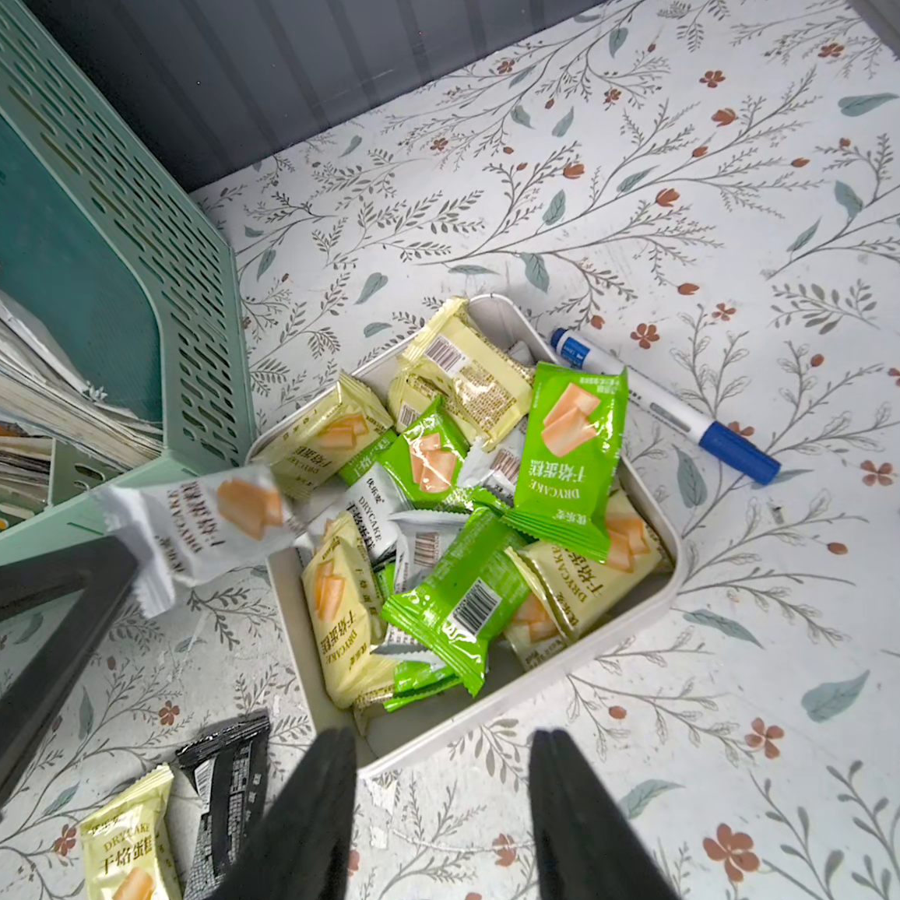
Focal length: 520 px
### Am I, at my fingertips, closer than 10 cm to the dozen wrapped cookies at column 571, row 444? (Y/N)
N

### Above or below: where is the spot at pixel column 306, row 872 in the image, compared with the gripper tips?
below

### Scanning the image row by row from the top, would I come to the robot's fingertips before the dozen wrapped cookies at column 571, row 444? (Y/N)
N

